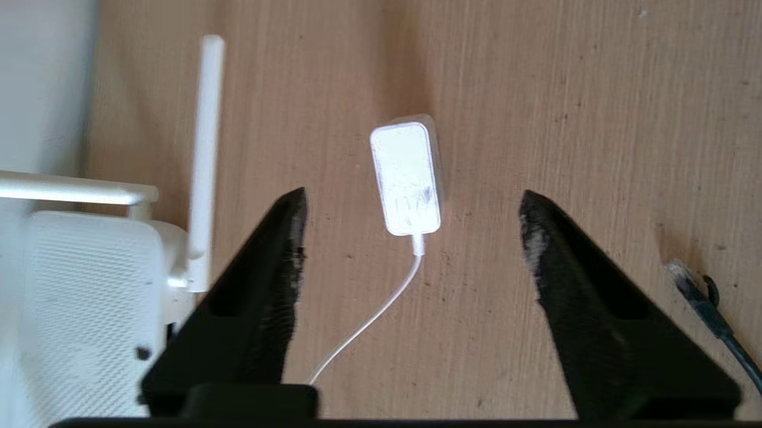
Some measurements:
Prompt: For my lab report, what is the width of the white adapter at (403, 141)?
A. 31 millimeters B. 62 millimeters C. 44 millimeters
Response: A. 31 millimeters

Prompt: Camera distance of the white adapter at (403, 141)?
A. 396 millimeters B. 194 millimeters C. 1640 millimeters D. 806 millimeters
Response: B. 194 millimeters

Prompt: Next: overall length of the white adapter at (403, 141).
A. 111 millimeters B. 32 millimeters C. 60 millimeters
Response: C. 60 millimeters

